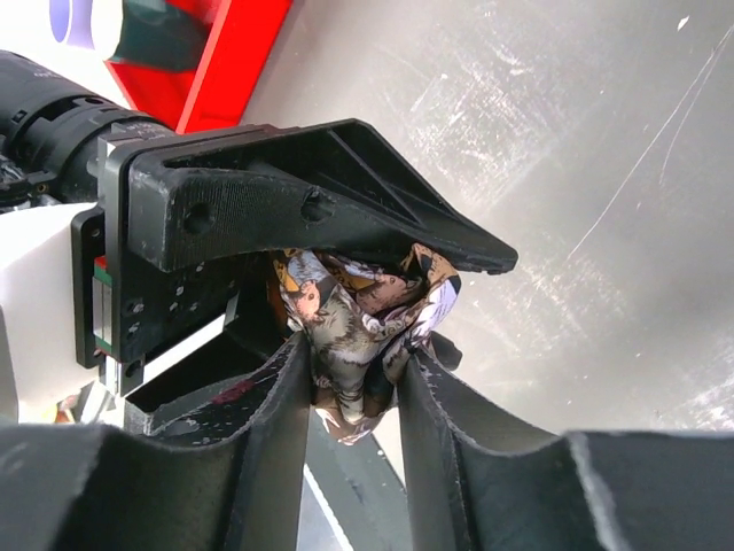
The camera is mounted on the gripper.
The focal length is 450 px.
Looking at this photo, is point [645, 293] or point [138, 390] farther from where the picture was taken?
point [645, 293]
Find the depth of point [505, 102]. In centimeters, please.
around 33.3 cm
Now find how far point [689, 421] is from point [645, 293]. In centimeters, please.
around 8.4 cm
